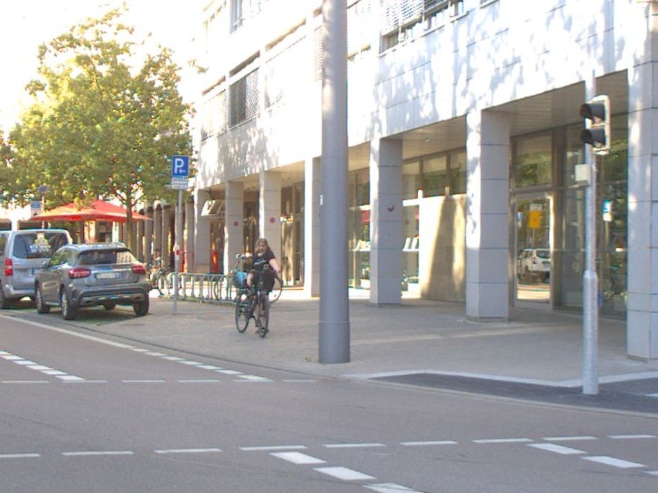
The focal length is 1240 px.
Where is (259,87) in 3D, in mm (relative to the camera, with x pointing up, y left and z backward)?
(4912, 2232, -40102)

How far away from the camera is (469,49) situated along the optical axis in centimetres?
2310

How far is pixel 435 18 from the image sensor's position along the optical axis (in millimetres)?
24930

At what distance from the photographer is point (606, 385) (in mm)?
13234

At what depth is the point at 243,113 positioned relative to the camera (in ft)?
141

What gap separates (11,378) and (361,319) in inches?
364

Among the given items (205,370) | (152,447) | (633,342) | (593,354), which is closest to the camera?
(152,447)

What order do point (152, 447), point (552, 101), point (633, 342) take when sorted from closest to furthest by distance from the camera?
point (152, 447)
point (633, 342)
point (552, 101)

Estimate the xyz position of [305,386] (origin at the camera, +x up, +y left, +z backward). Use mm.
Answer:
(-1288, 223, -11991)

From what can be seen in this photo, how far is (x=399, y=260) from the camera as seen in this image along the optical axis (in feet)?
116

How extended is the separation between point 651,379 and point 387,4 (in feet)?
53.7

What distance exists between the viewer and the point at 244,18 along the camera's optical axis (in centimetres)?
4259

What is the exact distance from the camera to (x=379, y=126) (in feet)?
93.6

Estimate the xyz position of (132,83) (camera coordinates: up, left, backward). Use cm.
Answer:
(545, 688, -4324)

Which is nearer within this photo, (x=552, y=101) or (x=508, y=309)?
(x=508, y=309)

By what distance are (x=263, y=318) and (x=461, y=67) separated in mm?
6356

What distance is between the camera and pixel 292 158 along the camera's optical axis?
41.3 m

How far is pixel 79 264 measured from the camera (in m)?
25.4

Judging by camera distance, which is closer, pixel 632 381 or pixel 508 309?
pixel 632 381

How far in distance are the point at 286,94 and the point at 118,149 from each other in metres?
6.99

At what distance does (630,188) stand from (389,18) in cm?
1199

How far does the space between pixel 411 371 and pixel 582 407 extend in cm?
317

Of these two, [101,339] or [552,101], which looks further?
[552,101]
